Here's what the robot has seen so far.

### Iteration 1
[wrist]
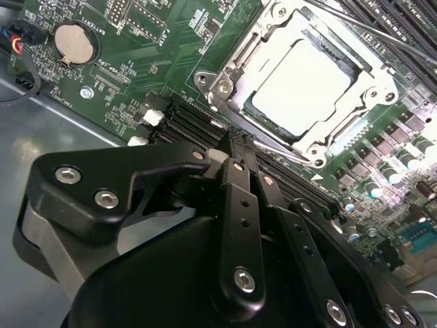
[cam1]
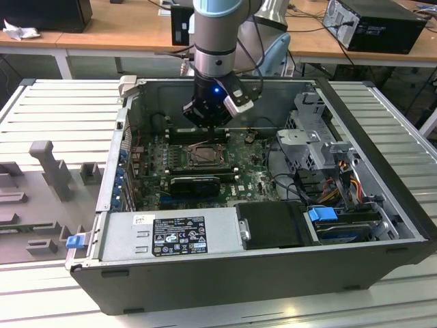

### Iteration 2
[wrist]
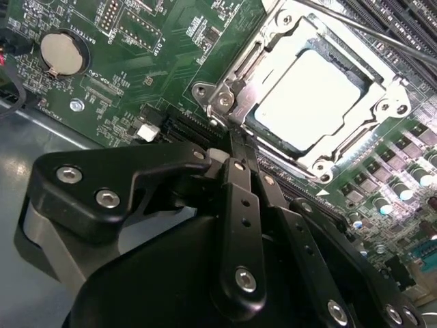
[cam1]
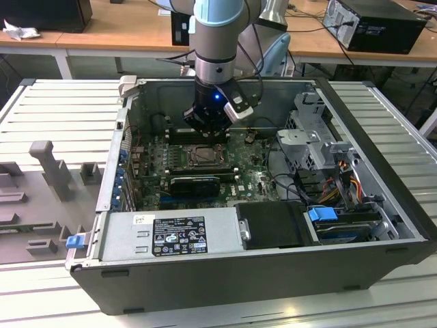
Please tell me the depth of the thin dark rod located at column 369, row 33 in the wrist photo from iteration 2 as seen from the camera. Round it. 0.13 meters

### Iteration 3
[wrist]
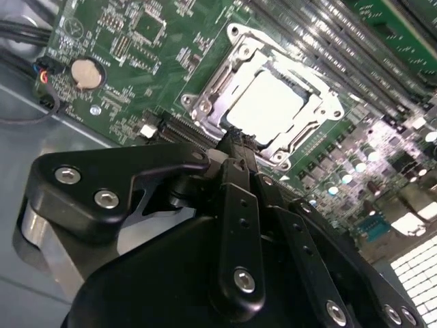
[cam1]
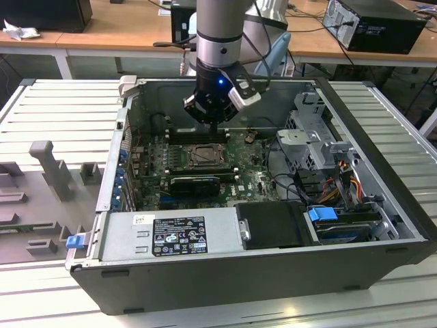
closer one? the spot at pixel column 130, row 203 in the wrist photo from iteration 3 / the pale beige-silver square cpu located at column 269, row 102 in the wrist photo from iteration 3 The spot at pixel column 130, row 203 in the wrist photo from iteration 3
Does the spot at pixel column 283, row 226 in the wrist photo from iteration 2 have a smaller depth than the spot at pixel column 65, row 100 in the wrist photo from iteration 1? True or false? True
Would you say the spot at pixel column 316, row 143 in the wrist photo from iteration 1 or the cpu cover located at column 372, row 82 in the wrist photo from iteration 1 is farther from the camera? The spot at pixel column 316, row 143 in the wrist photo from iteration 1
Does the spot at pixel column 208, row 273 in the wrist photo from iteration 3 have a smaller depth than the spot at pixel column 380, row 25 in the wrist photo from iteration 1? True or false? True
